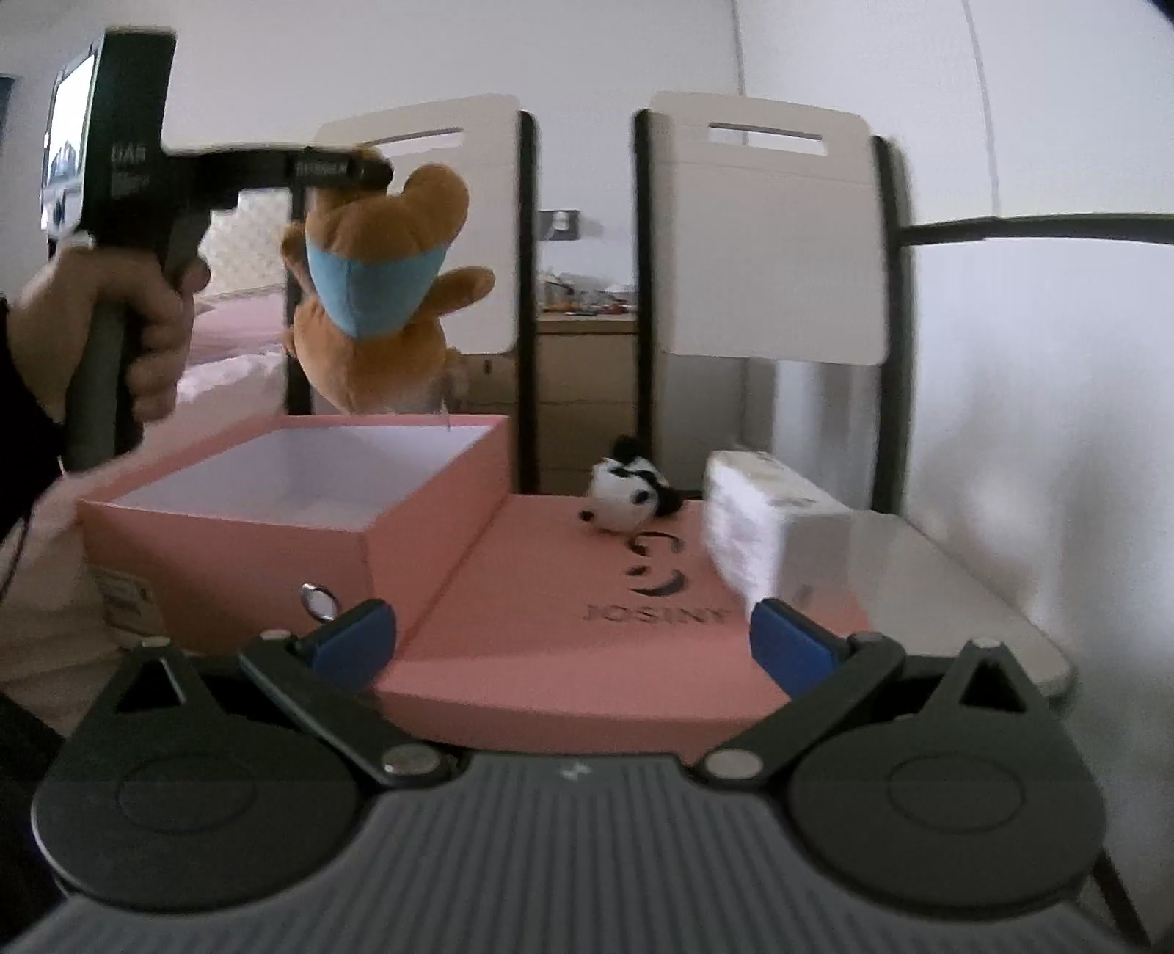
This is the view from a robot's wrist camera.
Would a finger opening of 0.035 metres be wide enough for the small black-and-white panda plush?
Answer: no
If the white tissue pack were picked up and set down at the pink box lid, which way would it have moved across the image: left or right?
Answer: left
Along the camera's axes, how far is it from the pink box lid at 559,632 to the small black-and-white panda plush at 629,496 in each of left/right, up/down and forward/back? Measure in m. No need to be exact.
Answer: right by 0.06 metres; up by 0.08 metres; forward by 0.12 metres
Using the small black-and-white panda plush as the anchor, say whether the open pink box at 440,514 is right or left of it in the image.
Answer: left
